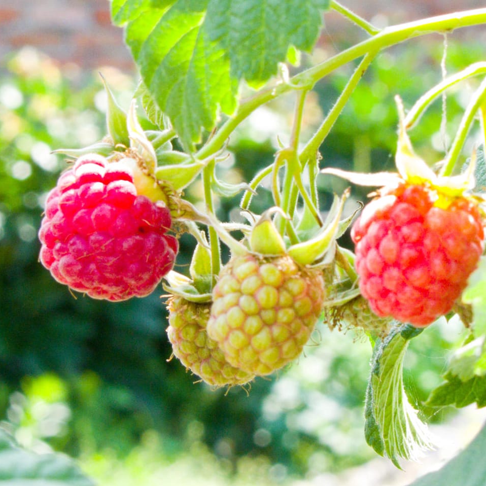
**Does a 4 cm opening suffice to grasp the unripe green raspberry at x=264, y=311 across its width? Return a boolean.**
true

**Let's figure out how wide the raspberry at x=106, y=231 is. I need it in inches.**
0.8 in

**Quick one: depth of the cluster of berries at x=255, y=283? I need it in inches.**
7.1 in

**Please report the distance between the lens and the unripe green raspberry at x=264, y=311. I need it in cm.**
17.8 cm

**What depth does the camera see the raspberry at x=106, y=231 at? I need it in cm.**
19.1 cm

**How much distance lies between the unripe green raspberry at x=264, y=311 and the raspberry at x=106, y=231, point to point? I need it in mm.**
29 mm

